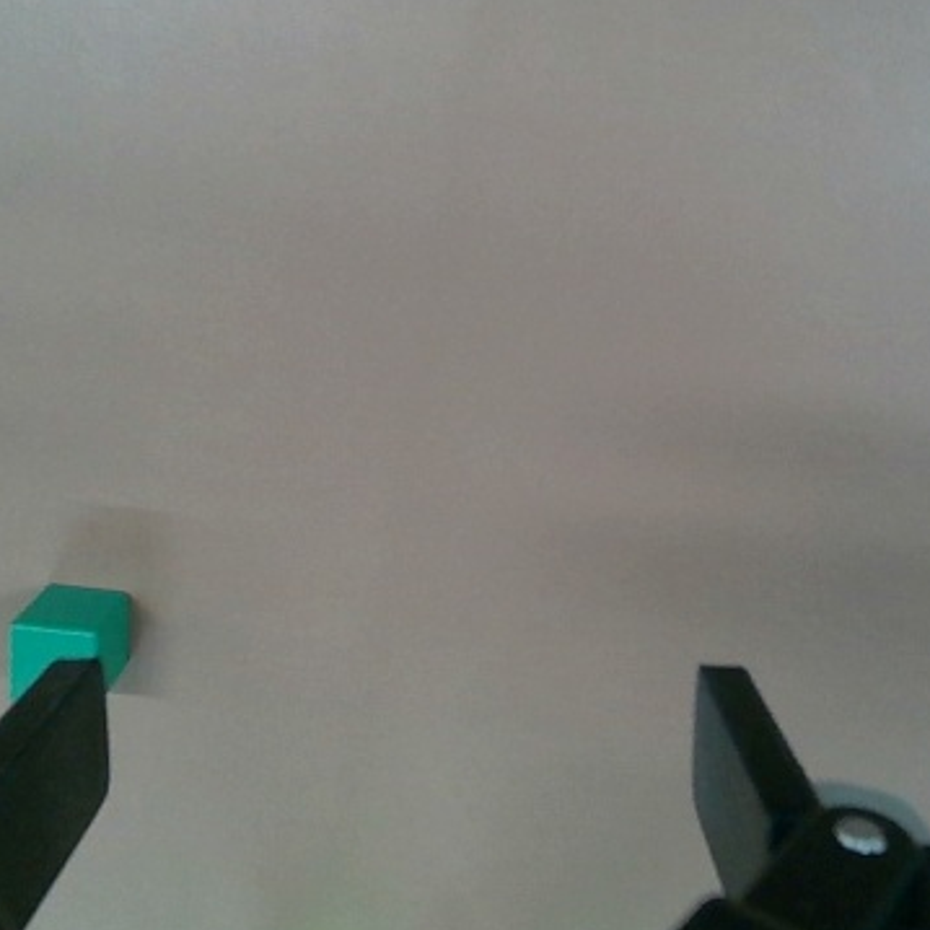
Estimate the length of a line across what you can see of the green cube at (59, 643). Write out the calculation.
Physical span: about 6.7 cm
Opposite edges: (9, 643), (130, 643)
Apparent span = 130 - 9 = 121 px
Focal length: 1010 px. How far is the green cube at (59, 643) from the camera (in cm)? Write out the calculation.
Depth = focal length * physical span / apparent span = 1010 * 6.7 / 121 = 55.9 cm
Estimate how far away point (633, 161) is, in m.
0.540
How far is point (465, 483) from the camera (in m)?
0.577
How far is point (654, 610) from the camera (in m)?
0.591
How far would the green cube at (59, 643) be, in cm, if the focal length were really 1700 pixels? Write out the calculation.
Depth = focal length * physical span / apparent span = 1700 * 6.7 / 121 = 94.1 cm
